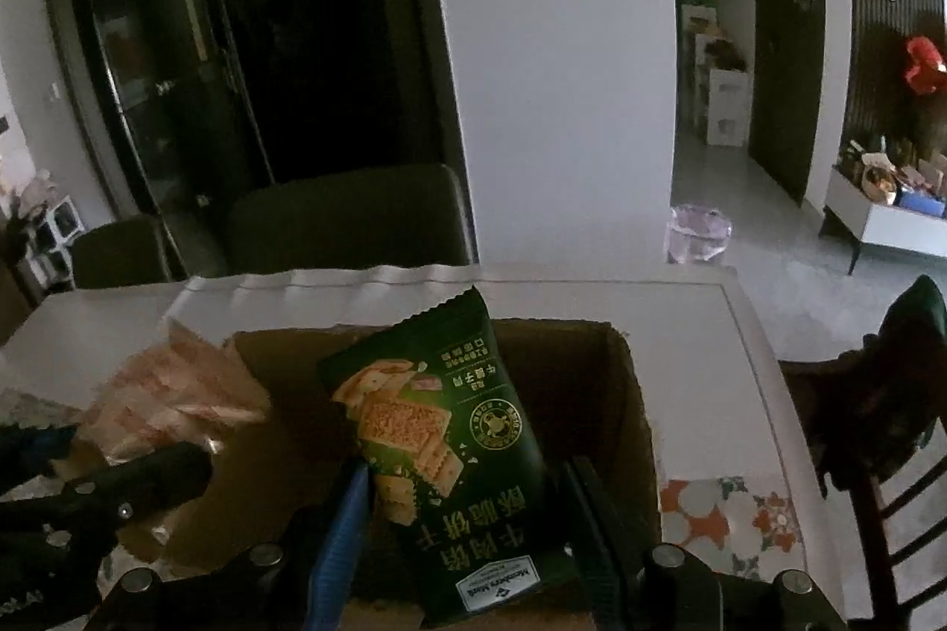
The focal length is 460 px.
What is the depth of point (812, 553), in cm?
23.9
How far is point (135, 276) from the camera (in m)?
0.719
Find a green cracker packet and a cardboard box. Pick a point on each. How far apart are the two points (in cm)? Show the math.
Green cracker packet: pixel (428, 396), depth ≈ 11.9 cm
Cardboard box: pixel (569, 369), depth ≈ 24.9 cm
Difference in the image plane ≈ 6.7 cm
Depth difference = 24.9 - 11.9 = 13.0 cm
Straight-line distance = √(difference in the image plane² + depth difference²) = √(6.7² + 13.0²) = 14.6 cm
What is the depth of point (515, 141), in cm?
117.6
